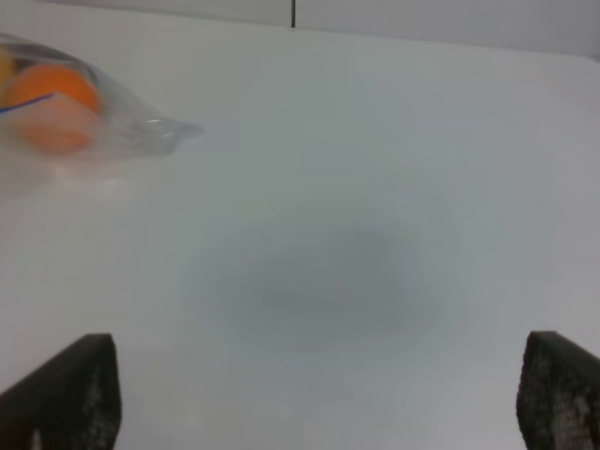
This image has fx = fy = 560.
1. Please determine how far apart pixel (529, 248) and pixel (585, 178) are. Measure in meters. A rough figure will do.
~0.12 meters
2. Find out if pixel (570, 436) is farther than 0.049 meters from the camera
Yes.
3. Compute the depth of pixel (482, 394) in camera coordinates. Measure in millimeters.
It's about 316 millimeters away.
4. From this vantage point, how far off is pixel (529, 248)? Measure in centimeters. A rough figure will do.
About 41 centimeters.
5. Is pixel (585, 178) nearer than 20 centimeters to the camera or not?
No.
